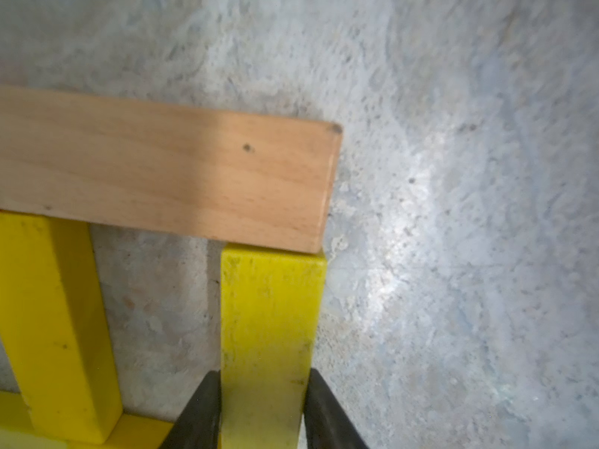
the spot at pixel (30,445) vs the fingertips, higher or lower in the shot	lower
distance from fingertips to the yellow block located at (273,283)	4.6 cm
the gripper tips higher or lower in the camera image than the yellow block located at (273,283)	lower
